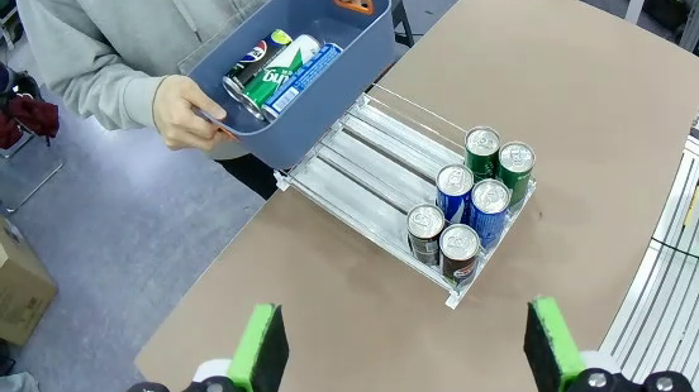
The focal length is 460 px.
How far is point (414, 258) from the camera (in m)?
0.688
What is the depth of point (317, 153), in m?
0.820
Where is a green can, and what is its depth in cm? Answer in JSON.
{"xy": [516, 157], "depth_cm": 62.7}
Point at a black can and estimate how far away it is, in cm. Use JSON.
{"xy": [460, 245], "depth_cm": 58.3}
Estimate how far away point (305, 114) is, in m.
0.608
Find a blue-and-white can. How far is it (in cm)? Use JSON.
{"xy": [453, 180], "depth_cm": 61.5}
